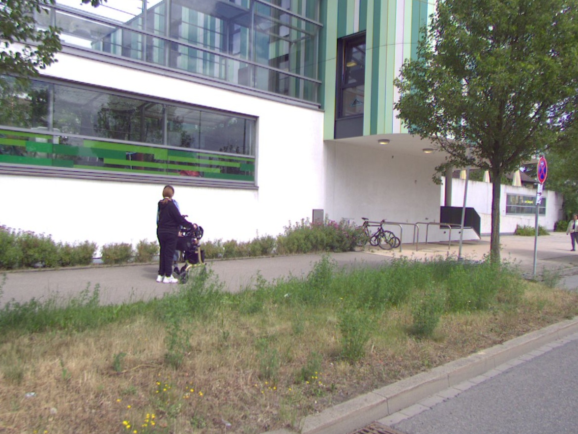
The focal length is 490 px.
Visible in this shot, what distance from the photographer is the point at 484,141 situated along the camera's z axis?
10.1 meters

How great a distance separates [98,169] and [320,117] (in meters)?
8.11

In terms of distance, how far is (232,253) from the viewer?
476 inches

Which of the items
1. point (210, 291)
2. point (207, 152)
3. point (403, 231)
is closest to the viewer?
point (210, 291)

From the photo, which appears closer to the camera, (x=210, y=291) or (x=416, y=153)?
(x=210, y=291)

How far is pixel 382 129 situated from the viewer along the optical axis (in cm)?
1541

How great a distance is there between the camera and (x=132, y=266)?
974 centimetres

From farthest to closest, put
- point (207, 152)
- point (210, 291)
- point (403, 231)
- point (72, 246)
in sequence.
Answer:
1. point (403, 231)
2. point (207, 152)
3. point (72, 246)
4. point (210, 291)

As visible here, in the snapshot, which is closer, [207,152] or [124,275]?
[124,275]

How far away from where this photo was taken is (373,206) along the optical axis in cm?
1906

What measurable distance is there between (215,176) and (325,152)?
4783 mm

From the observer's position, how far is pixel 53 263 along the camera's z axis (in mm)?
8881

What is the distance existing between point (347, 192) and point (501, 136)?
329 inches

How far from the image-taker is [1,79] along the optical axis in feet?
14.3

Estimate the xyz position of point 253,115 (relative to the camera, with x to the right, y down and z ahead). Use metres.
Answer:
(-1.08, -2.94, 14.67)

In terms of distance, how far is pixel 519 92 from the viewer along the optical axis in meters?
8.50

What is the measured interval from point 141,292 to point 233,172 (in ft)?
29.1

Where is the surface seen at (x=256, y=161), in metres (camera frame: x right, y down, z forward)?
(-1.01, -1.61, 14.79)

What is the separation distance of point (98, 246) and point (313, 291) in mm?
5098

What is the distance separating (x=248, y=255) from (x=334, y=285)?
4647 mm

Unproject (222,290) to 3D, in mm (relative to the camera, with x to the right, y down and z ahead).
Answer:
(-1032, 1077, 7438)

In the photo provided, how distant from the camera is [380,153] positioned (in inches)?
758

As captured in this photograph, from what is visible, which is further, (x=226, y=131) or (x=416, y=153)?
(x=416, y=153)
